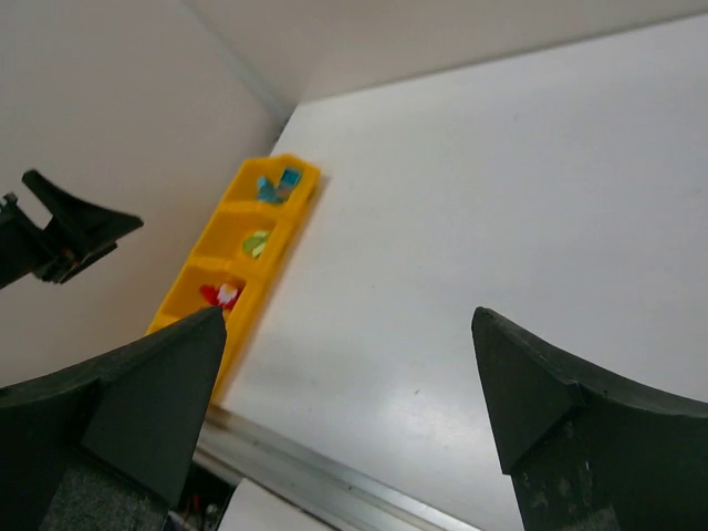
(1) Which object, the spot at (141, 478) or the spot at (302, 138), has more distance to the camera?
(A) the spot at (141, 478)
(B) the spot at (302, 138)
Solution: B
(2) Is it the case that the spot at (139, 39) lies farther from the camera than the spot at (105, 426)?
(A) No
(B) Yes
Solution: B
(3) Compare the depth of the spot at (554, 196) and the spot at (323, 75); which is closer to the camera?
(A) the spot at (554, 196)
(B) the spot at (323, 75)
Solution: A
